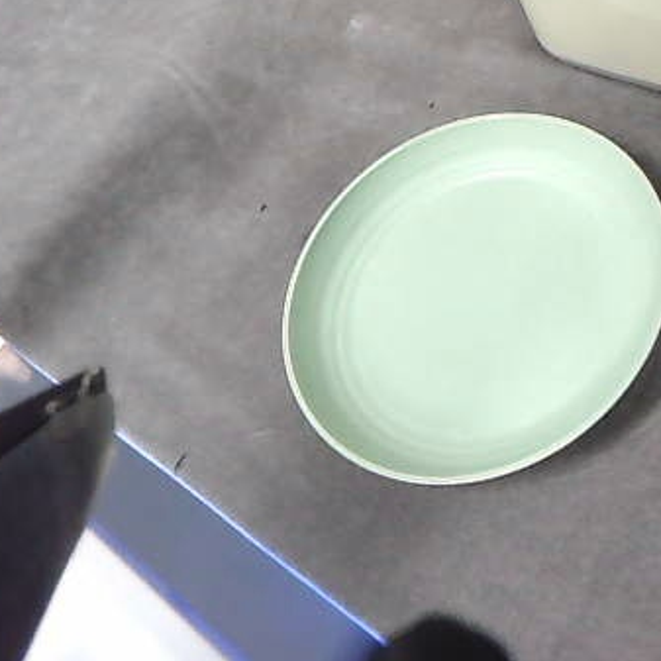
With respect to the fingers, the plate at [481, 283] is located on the right.
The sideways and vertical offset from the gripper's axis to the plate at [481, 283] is 0.029 m right and 0.116 m down.
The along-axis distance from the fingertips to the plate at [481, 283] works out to 0.284 m.
